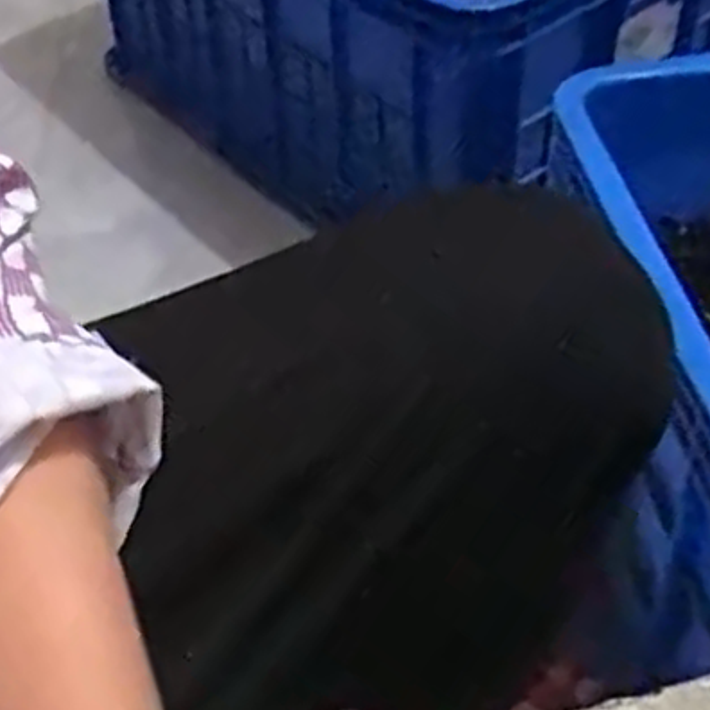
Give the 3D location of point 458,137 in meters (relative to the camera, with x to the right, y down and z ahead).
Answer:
(0.077, -0.163, 0.848)

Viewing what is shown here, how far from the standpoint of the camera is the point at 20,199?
0.344m

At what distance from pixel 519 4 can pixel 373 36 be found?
0.351 feet

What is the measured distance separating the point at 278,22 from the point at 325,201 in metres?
0.155

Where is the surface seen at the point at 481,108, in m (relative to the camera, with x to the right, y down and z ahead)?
(0.093, -0.181, 0.831)

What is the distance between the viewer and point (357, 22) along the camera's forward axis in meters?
0.830

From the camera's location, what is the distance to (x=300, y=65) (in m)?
0.901

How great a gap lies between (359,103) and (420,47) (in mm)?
72

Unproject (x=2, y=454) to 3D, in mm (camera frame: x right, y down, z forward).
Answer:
(-88, 25, 281)

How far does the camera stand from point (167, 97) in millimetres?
1139

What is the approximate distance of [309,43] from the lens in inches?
34.67

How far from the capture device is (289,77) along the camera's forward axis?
0.920 metres

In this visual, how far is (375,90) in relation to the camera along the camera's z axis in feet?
2.769

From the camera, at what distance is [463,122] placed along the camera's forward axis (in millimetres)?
839

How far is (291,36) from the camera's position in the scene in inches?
35.43
